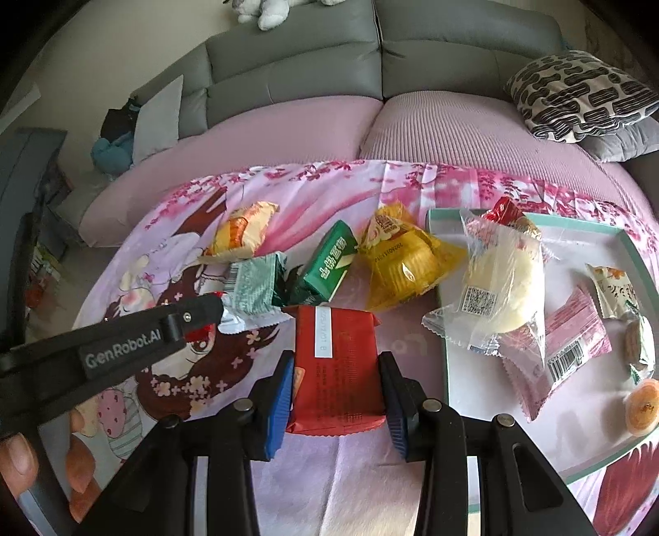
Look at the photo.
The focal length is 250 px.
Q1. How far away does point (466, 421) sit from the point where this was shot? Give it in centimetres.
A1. around 7.1 cm

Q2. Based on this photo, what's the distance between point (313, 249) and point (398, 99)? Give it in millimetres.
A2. around 679 mm

